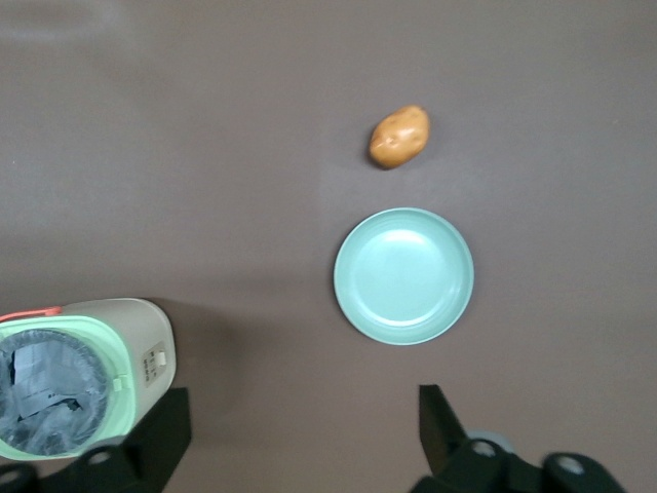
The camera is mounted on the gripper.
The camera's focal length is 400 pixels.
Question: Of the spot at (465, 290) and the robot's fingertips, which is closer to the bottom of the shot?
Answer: the robot's fingertips

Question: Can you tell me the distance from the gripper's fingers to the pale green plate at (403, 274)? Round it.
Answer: 17in

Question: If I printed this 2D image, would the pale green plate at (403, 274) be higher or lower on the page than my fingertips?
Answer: higher

